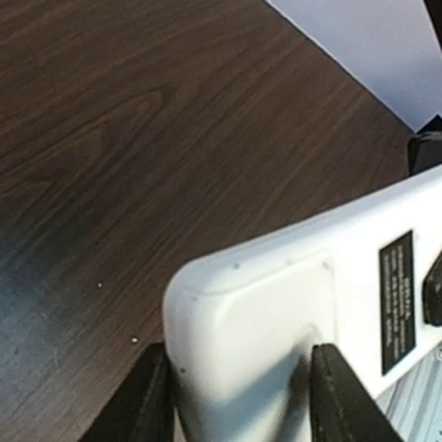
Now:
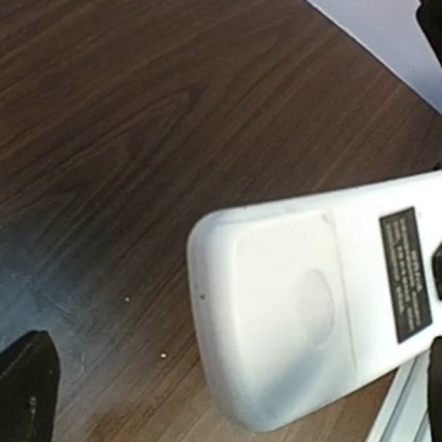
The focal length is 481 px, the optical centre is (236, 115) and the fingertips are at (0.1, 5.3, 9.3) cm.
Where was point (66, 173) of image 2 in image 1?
[43, 162]
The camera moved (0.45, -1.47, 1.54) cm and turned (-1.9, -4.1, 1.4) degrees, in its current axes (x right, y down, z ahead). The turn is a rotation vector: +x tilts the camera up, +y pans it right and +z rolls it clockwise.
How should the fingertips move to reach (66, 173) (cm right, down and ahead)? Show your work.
In image 1: (43, 162)
Lens distortion: noticeable, but triangulation still works here
Without the rotation = (43, 162) rotated by (1.9, 4.1, -1.4) degrees = (83, 149)
Disparity in y = 149 - 173 = -24 px
Pixels from centre = 149 - 115 = 34 px
Depth = (focal length * move down - pixels from centre * move ahead) / disparity = (481 * (-1.47) - 34 * 1.54) / (-24) = (-707.07 - 52.36) / (-24) = -759.43 / (-24) = 31.6 cm
Right of the camera: about -11.7 cm
Down from the camera: about 4.0 cm
Offset = (right, down, depth) - fingertips = (-11.7, 4.0, 31.6) - (0.1, 5.3, 9.3) = (-11.8, -1.3, 22.3) cm
Is that point where the fingertips would close? no
